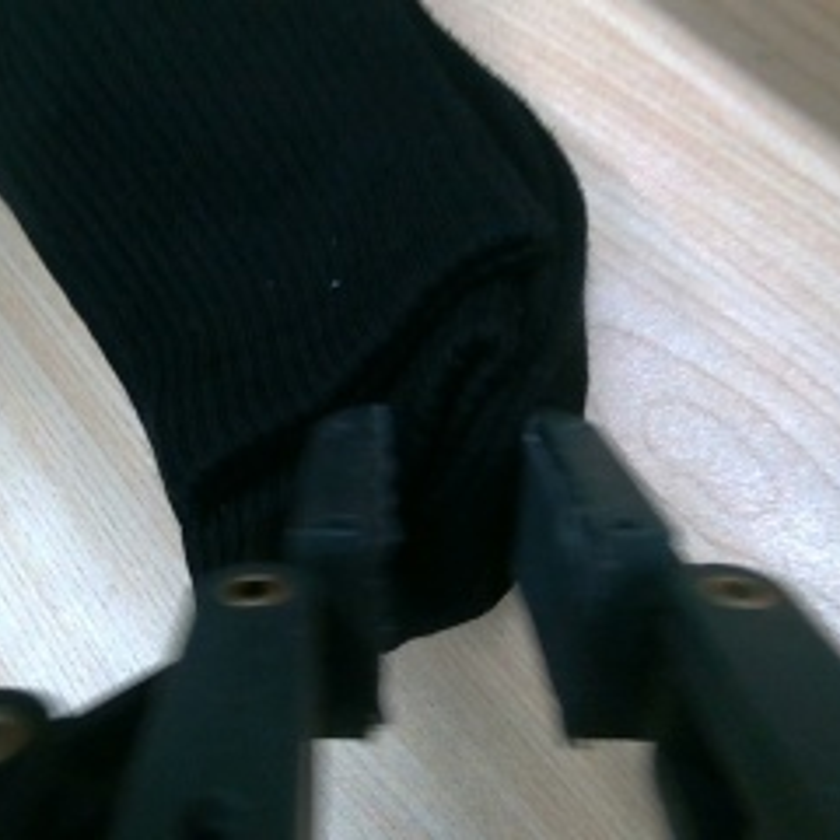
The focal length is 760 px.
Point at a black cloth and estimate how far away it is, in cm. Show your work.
Location: (288, 187)
Endpoints: (118, 372), (543, 129)
Apparent size = sqrt((543 - 118)^2 + (372 - 129)^2) = 490 px
Real size: about 8.0 cm
Depth = focal length * real size / apparent size = 760 * 8.0 / 490 = 12.4 cm
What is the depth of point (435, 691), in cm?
12.8
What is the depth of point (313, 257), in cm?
12.1
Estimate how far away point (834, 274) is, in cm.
12.5
